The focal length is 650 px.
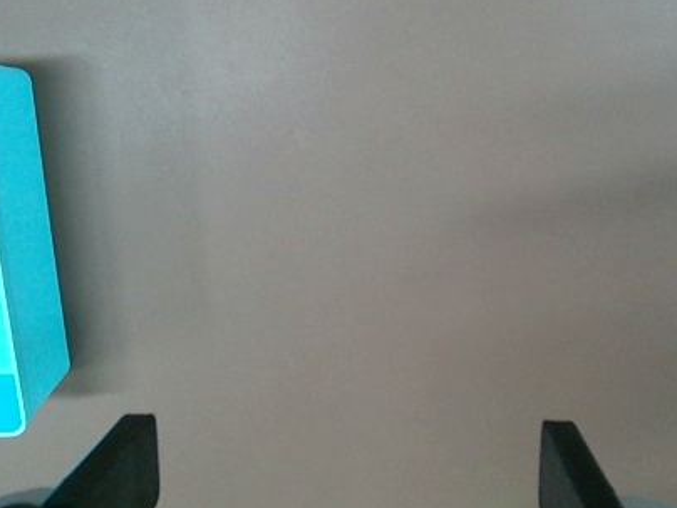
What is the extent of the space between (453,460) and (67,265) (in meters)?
0.432

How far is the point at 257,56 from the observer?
582mm

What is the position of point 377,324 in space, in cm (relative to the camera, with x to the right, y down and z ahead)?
(4.0, 6.8, 64.3)

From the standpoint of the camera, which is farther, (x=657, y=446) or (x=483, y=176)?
(x=657, y=446)

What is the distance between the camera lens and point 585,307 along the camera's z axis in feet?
2.034

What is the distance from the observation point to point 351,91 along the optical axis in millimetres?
583

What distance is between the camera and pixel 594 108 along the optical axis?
0.567 m

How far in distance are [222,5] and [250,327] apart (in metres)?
0.304

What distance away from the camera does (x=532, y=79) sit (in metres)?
0.566

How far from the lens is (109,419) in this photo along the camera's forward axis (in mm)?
698

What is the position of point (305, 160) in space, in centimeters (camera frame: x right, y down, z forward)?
(-3.0, -8.8, 60.5)

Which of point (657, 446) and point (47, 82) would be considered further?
point (657, 446)

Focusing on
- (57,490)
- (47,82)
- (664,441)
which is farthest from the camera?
(664,441)

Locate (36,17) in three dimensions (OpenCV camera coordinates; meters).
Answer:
(-0.271, -0.213, 0.591)

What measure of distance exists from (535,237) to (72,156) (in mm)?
442

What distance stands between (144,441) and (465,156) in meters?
0.484

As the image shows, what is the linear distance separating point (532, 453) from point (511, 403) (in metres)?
0.061

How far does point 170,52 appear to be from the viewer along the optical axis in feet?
1.931

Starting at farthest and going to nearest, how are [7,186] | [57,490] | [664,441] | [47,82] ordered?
1. [664,441]
2. [47,82]
3. [7,186]
4. [57,490]

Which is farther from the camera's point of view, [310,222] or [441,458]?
[441,458]

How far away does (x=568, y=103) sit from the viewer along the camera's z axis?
0.569m

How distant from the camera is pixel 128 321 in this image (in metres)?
0.666

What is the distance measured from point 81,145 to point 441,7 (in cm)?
35.6
